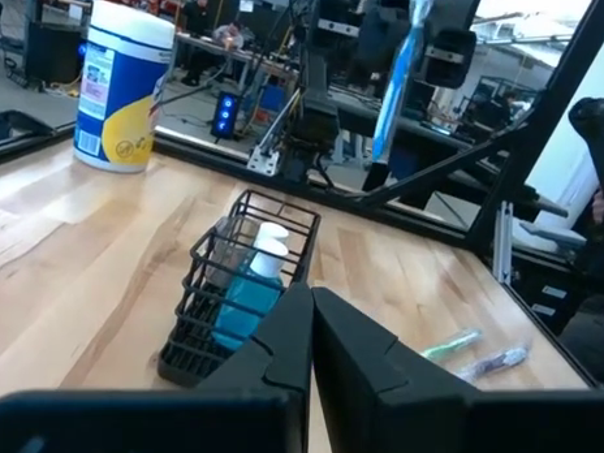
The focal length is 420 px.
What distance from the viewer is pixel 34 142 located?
564 millimetres

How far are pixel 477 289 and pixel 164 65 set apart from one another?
22.03 inches

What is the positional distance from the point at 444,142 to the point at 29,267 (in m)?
1.002

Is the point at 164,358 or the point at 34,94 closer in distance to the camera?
the point at 164,358

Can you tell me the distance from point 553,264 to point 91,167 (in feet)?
2.744

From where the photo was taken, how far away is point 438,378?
0.063m

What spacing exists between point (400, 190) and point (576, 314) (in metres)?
0.458

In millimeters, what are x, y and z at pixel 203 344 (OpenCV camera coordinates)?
(-73, 87, 306)

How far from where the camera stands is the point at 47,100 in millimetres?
3390

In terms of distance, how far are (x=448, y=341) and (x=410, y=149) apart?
0.763 m

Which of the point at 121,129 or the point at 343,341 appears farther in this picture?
the point at 121,129

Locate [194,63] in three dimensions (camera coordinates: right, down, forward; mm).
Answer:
(-1106, -1670, 4249)

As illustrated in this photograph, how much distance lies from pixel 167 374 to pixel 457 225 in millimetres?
675

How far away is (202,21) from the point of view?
12.954 feet

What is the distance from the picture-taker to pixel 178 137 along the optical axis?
78.7 centimetres

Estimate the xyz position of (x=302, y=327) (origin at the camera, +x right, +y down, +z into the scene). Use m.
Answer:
(0.000, 0.019, 0.080)

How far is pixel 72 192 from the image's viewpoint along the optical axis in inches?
19.69

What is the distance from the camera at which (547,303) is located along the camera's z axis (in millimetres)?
860

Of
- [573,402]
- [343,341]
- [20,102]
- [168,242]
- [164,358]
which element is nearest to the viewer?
[573,402]

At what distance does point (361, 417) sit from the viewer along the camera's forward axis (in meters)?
0.067

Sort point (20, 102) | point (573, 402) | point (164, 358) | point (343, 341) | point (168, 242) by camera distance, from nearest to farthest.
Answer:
1. point (573, 402)
2. point (343, 341)
3. point (164, 358)
4. point (168, 242)
5. point (20, 102)

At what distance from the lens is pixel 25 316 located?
1.013ft

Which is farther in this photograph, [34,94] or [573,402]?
[34,94]
